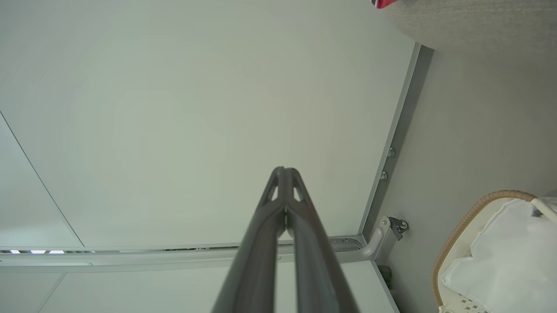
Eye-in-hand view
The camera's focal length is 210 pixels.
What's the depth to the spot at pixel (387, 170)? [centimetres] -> around 84.1 cm
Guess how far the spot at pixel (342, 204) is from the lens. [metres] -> around 0.841 m
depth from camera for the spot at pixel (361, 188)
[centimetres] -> around 80.6 cm
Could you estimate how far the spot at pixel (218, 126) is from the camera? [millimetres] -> around 645 mm
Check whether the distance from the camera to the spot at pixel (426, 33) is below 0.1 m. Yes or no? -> no
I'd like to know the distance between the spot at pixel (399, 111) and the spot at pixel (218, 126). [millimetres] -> around 563 mm
